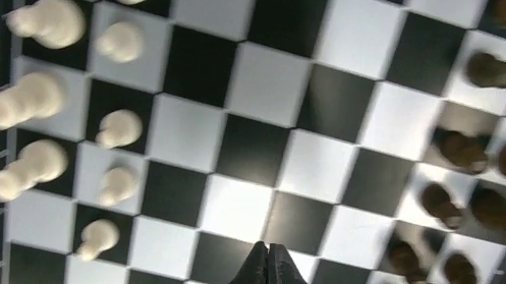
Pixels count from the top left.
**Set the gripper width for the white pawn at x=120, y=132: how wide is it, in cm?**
Best guess: 1.9 cm.

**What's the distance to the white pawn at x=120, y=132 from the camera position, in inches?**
That's 7.8 in.

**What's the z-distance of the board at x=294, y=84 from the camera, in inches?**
Maybe 7.9 in.

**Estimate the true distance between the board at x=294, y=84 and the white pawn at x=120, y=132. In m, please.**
Just about 0.082 m.

